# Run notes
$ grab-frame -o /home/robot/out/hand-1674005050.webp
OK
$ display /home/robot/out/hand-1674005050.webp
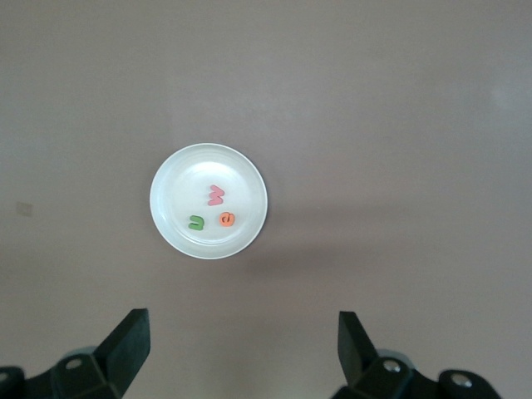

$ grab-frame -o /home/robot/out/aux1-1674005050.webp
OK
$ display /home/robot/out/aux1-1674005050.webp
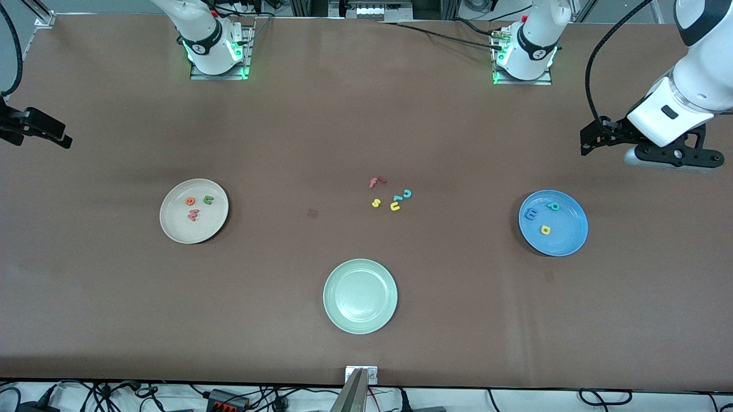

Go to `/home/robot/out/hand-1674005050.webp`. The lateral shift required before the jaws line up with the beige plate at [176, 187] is 14.5 cm to the left.
